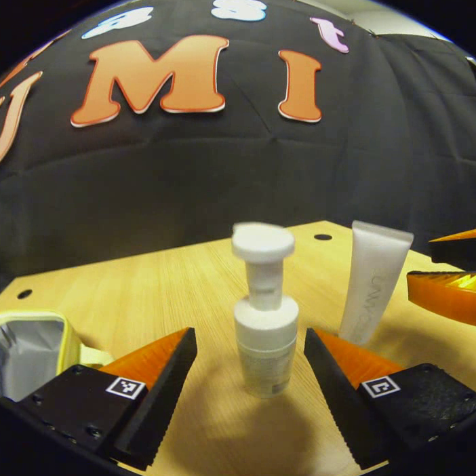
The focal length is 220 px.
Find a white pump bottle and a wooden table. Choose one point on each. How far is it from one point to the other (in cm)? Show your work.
White pump bottle: at (265, 315), depth ~ 12.3 cm
Wooden table: at (142, 295), depth ~ 38.6 cm
Difference across the image ~ 23.4 cm
Depth difference = 38.6 - 12.3 = 26.3 cm
Total distance = sqrt(difference across the image**2 + depth difference**2) = sqrt(23.4**2 + 26.3**2) = 35.2 cm
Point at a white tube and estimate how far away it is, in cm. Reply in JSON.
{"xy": [373, 281], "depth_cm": 18.1}
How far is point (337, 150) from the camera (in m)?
0.66
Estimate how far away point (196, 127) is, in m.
0.46
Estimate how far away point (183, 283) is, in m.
0.43
